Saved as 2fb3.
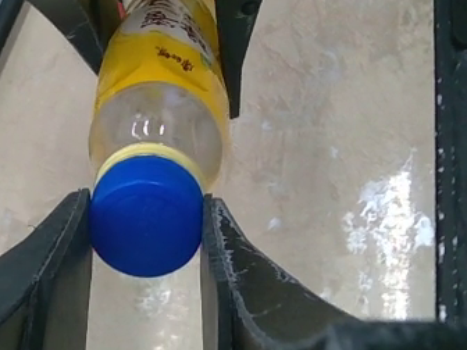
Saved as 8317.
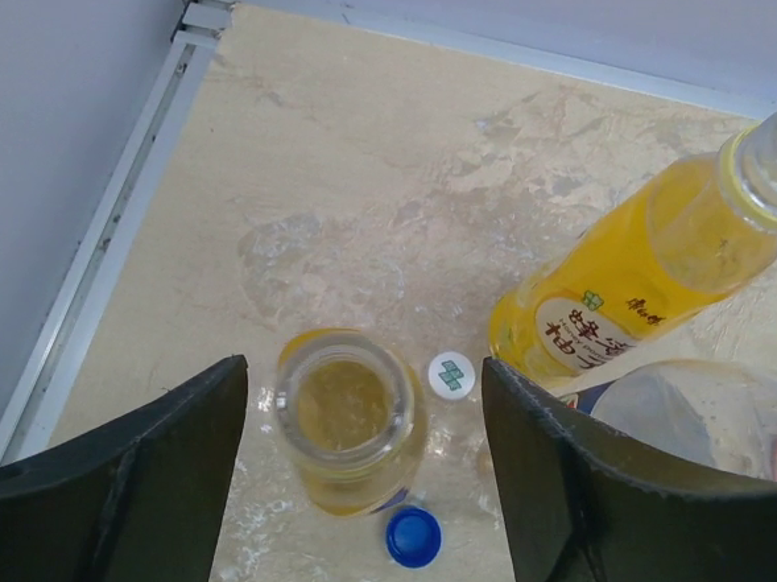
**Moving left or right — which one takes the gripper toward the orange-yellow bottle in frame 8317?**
right

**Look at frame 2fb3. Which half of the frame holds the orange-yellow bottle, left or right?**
left

